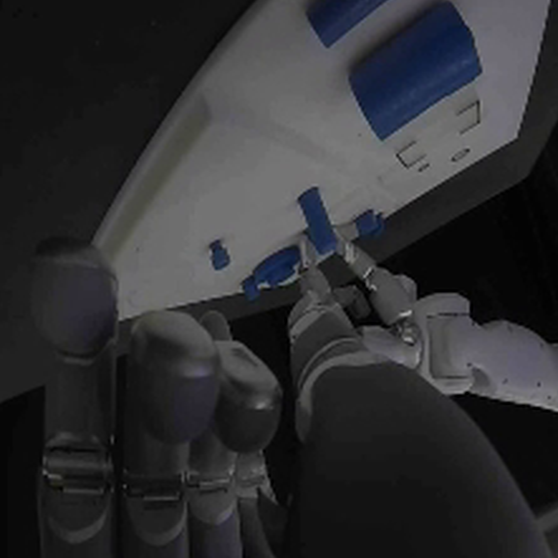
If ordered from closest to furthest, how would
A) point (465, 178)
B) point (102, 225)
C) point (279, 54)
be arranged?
point (279, 54) < point (102, 225) < point (465, 178)

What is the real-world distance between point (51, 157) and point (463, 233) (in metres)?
1.38

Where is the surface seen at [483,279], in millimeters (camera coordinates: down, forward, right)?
(-36, 1217, 804)

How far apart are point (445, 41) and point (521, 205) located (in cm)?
142.5

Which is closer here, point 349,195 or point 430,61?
point 430,61

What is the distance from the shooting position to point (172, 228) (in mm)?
193

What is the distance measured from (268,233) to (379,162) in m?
0.10

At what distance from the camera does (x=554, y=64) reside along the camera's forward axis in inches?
8.73

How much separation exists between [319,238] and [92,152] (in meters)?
0.15

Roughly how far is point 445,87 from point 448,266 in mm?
1233

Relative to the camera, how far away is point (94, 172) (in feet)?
0.44

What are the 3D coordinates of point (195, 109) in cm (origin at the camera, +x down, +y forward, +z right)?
(-5.4, 13.0, -3.2)

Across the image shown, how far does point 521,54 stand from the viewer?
19.1 cm

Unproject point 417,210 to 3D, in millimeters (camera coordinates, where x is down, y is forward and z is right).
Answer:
(-94, 521, 217)

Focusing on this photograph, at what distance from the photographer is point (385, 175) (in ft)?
0.98

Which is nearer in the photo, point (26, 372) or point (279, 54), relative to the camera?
point (279, 54)

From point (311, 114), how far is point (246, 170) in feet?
0.14

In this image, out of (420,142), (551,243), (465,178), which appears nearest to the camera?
(420,142)

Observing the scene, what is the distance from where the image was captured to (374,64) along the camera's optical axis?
0.14 metres

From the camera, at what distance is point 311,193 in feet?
0.77

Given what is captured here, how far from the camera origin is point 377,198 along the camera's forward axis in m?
0.34

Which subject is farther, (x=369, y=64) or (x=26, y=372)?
(x=26, y=372)

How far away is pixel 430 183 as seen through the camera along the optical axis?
38.4cm
